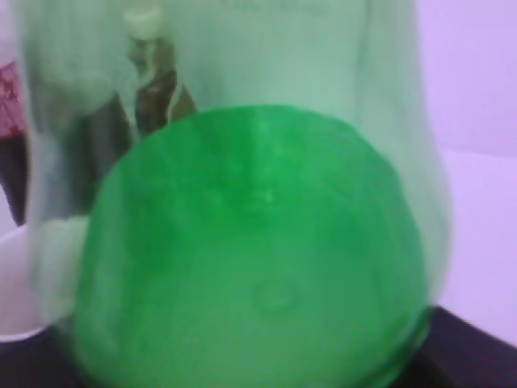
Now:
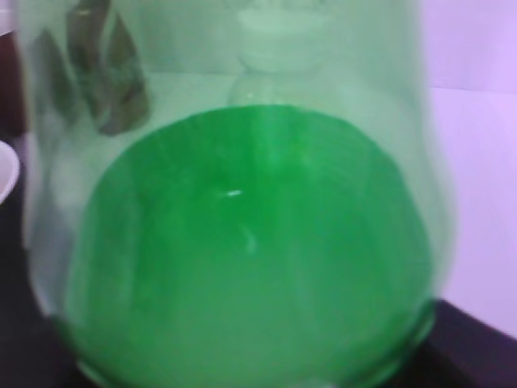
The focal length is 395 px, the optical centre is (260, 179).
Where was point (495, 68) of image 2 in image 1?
out of view
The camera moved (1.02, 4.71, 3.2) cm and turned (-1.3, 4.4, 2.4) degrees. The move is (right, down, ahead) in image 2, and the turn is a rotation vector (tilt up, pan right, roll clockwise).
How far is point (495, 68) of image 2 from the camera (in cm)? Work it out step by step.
Match in image 1: out of view, so can't triangulate
Depth by eye ≈ 29.9 cm
